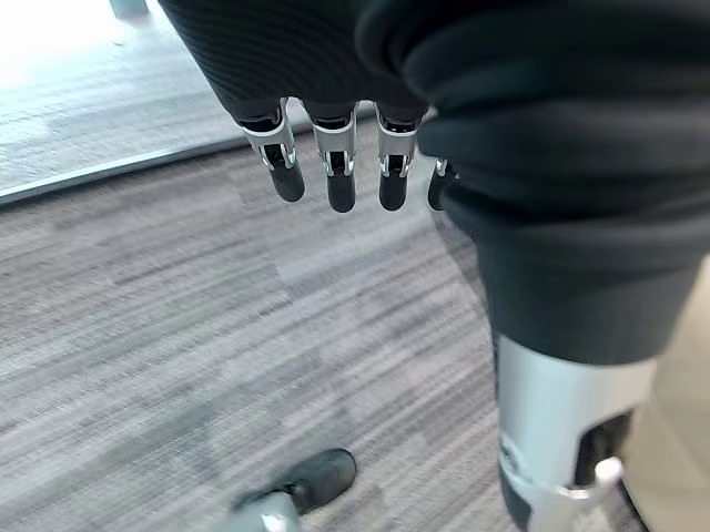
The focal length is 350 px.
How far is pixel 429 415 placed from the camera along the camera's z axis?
571 millimetres

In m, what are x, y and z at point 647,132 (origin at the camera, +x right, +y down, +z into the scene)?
(0.036, -0.019, 0.043)

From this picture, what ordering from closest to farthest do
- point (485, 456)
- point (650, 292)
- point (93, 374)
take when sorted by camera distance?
point (650, 292)
point (93, 374)
point (485, 456)

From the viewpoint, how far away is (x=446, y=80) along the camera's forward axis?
0.06m

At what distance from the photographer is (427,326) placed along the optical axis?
62.5 centimetres

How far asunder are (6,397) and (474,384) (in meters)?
0.68

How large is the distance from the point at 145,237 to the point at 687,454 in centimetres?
87.0

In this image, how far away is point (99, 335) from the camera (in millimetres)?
499

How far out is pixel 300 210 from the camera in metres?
0.64

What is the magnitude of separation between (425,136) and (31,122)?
29.86 inches

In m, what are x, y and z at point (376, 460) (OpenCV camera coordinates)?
(0.021, 0.266, 0.531)

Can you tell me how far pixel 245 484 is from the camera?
0.48 metres

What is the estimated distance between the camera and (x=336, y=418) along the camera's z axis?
0.54 metres

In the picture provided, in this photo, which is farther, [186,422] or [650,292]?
[186,422]

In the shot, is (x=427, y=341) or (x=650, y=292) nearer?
(x=650, y=292)

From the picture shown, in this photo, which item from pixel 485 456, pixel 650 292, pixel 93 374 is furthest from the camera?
pixel 485 456

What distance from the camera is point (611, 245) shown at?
0.05m

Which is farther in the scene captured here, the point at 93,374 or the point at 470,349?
the point at 470,349

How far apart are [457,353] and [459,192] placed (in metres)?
0.59

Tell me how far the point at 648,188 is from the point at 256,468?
1.811ft

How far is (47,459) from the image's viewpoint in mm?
440

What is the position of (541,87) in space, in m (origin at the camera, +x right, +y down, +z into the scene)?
(0.024, -0.026, 0.046)

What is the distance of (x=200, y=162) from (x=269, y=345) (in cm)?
35.3
